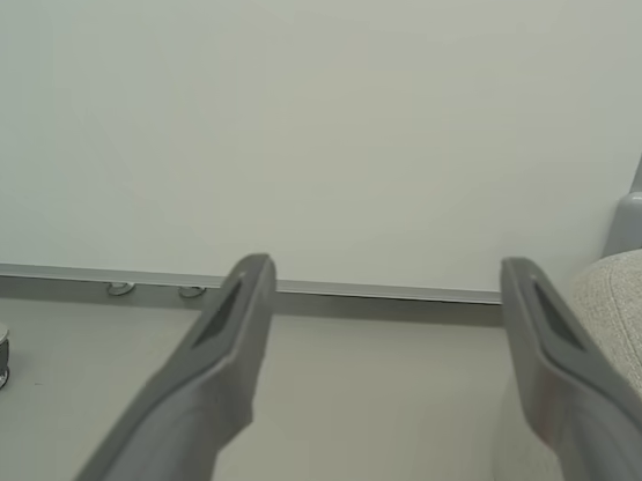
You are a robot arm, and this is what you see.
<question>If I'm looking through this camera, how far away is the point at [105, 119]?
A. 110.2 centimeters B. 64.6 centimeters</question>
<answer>B. 64.6 centimeters</answer>
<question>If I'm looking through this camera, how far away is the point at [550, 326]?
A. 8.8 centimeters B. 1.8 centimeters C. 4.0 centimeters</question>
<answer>A. 8.8 centimeters</answer>
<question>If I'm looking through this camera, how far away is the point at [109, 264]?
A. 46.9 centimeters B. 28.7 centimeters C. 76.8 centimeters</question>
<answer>C. 76.8 centimeters</answer>
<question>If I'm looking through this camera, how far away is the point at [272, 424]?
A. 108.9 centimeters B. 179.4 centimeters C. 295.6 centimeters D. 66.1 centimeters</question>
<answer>D. 66.1 centimeters</answer>
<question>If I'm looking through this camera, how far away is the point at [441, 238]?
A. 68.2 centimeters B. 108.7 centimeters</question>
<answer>A. 68.2 centimeters</answer>
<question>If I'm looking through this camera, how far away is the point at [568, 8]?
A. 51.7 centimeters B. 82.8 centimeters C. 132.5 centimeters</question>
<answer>A. 51.7 centimeters</answer>
